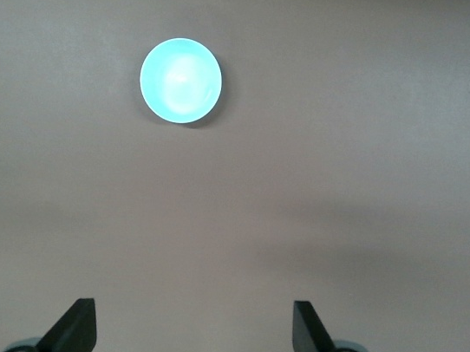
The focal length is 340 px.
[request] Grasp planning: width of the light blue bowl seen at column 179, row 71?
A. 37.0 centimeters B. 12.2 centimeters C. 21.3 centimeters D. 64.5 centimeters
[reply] B
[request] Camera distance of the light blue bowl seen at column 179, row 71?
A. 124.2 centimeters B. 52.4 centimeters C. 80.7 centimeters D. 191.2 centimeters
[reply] B
